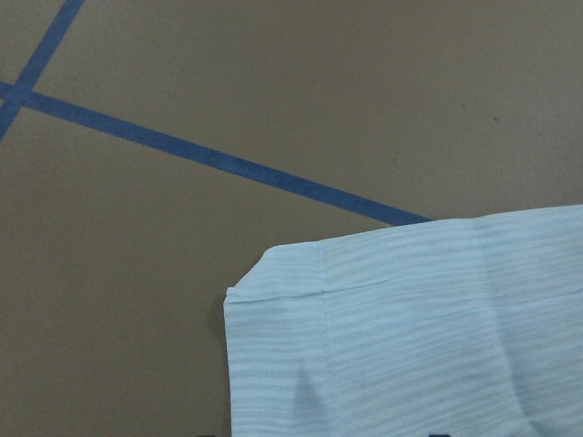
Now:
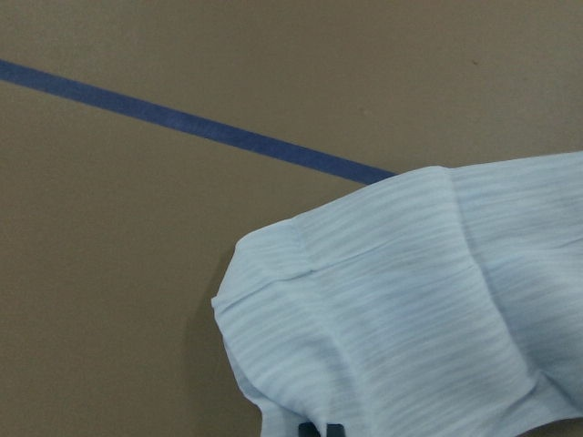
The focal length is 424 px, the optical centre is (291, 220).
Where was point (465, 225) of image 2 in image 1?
[488, 268]
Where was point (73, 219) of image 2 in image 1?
[137, 251]
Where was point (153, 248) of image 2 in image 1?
[208, 280]
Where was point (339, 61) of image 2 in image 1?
[375, 114]
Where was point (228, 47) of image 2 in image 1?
[276, 99]
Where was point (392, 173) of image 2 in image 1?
[419, 217]
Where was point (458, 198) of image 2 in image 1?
[482, 243]
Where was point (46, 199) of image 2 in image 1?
[113, 232]
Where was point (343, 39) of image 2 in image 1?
[379, 95]
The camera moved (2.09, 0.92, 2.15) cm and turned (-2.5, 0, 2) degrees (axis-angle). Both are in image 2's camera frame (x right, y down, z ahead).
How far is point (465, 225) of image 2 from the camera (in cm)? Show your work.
Same point in image 1: (488, 268)
Lens distortion: small
Without the rotation = (488, 268) rotated by (2.5, 0, -2) degrees = (489, 242)
Shift in x = 489 − 465 = 24 px
Pixels from centre = 489 − 291 = 198 px
Depth = (focal length × move right − pixels from centre × move ahead) ÷ shift = (424 × 2.09 − 198 × 2.15) ÷ 24 = (886.16 − 425.7) ÷ 24 = 460.46 ÷ 24 = 19.2 cm
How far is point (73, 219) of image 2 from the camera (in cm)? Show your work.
Same point in image 1: (137, 251)
Lens distortion: small
Without the rotation = (137, 251) rotated by (2.5, 0, -2) degrees = (138, 238)
Shift in x = 138 − 73 = 65 px
Pixels from centre = 138 − 291 = -153 px
Depth = (focal length × move right − pixels from centre × move ahead) ÷ shift = (424 × 2.09 − (-153) × 2.15) ÷ 65 = (886.16 − (-328.95)) ÷ 65 = 1215.11 ÷ 65 = 18.7 cm
